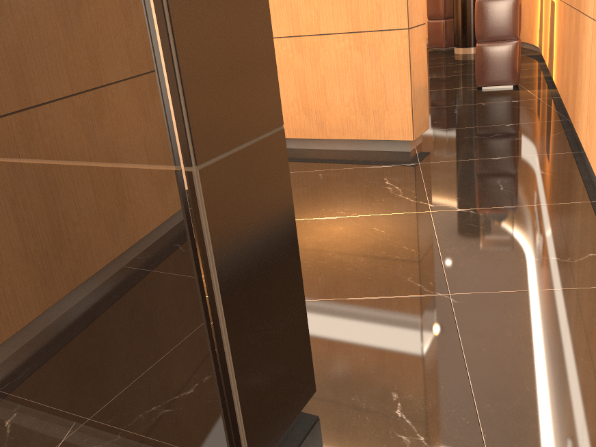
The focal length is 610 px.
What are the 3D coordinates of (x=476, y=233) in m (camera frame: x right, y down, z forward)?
(0.93, 0.05, 3.13)

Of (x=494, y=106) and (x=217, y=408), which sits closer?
(x=217, y=408)

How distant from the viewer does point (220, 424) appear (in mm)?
1543

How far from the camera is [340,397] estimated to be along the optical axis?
2021 mm

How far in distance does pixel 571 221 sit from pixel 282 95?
105 inches

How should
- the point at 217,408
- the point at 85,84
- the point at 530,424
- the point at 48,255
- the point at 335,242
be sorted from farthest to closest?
the point at 335,242, the point at 530,424, the point at 217,408, the point at 85,84, the point at 48,255

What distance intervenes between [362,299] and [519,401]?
875mm

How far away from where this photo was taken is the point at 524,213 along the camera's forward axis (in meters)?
3.31

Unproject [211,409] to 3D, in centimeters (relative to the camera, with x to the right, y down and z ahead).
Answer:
(-21, 45, 149)

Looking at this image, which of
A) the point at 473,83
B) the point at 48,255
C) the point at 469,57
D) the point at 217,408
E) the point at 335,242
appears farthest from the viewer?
the point at 469,57

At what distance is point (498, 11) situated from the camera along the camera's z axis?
21.2 feet

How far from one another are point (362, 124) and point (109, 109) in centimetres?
383

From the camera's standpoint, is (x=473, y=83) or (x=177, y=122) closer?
(x=177, y=122)

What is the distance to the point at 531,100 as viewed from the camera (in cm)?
601

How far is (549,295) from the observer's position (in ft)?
8.10

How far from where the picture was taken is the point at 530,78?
282 inches

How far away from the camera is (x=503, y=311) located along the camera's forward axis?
2.40m

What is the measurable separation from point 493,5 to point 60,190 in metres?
6.43

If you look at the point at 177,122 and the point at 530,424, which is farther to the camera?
the point at 530,424

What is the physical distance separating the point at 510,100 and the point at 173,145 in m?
5.54

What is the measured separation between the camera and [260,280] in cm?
162

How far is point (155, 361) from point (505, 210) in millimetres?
2615

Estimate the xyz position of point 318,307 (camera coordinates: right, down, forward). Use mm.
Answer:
(90, 362, 2600)
